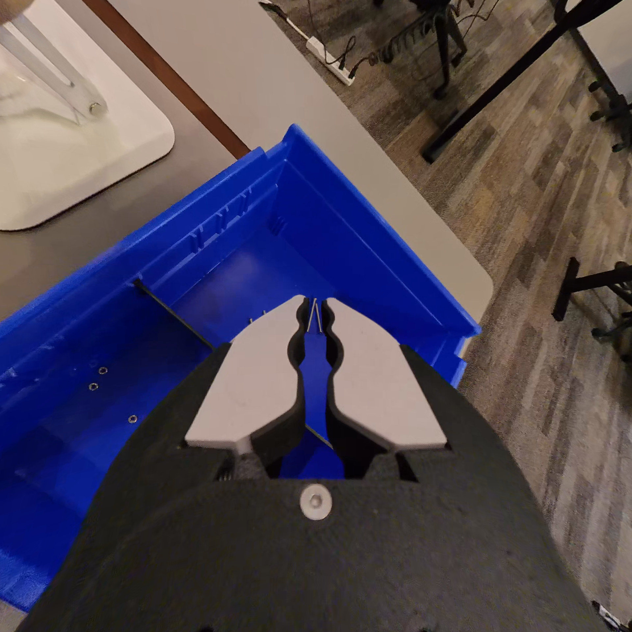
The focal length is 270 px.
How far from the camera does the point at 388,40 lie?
1508 mm

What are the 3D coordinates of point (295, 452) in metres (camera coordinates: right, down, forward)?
(-0.018, 0.124, 0.240)

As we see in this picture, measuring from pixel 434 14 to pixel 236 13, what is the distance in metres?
1.803

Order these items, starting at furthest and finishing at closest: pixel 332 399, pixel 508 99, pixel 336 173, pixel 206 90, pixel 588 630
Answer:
pixel 508 99 → pixel 206 90 → pixel 336 173 → pixel 332 399 → pixel 588 630

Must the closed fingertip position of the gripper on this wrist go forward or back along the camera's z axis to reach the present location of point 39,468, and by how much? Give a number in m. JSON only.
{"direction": "forward", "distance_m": 0.030}

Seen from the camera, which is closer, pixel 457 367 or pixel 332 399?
pixel 332 399

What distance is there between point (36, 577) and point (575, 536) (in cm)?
221.8

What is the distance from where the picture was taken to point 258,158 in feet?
0.555

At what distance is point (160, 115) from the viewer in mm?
245

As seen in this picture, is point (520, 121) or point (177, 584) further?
point (520, 121)

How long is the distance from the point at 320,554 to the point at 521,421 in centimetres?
179.1

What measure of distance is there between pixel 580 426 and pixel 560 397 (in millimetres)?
237

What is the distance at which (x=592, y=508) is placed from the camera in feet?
4.890

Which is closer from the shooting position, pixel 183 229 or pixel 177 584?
pixel 177 584

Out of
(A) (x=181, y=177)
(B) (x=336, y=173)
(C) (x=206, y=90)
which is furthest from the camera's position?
(C) (x=206, y=90)

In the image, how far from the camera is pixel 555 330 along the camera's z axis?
1.651m

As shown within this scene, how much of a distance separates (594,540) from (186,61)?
2512mm

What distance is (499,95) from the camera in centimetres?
189.8

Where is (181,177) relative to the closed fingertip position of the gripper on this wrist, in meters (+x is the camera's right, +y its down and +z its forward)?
(-0.125, -0.121, 0.102)

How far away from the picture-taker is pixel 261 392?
7.7cm

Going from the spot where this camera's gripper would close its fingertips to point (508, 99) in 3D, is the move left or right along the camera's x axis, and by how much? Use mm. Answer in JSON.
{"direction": "right", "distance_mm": 1408}

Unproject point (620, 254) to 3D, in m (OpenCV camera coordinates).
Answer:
(2.549, -0.511, 2.219)

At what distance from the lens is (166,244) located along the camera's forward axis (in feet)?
0.502

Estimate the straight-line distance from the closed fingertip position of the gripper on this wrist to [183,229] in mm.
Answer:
90

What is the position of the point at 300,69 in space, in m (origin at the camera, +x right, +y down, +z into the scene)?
(-0.020, -0.303, 0.325)

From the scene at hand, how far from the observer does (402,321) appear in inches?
10.25

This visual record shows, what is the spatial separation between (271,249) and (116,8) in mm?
266
